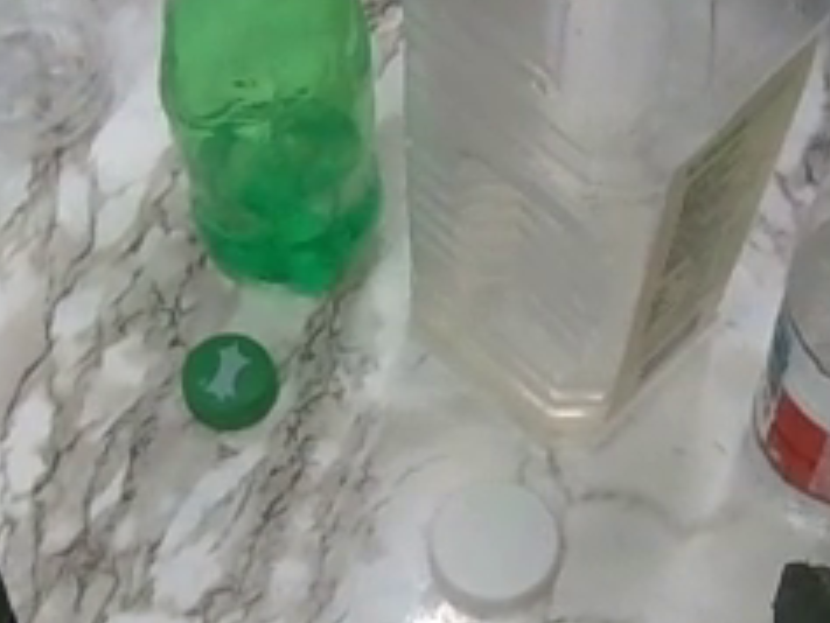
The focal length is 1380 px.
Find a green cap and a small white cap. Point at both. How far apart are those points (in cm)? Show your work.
Green cap: at (229, 372), depth ≈ 43.1 cm
Small white cap: at (492, 540), depth ≈ 41.3 cm
Offset across the image ≈ 9.6 cm
Depth offset = 43.1 − 41.3 = 1.8 cm
Total distance = √(offset across the image² + depth offset²) = √(9.6² + 1.8²) = 9.8 cm
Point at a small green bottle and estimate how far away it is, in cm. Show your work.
Position in the image: (267, 40)
Edge pixels: (161, 76), (370, 61)
Span in the image = √((370 − 161)² + (76 − 61)²) = 210 px
Actual span ≈ 5.6 cm
Distance = focal length × actual span ÷ span in the image = 1380 × 5.6 ÷ 210 = 36.8 cm
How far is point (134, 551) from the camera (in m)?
0.420
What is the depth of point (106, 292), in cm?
45.6
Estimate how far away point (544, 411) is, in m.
0.421
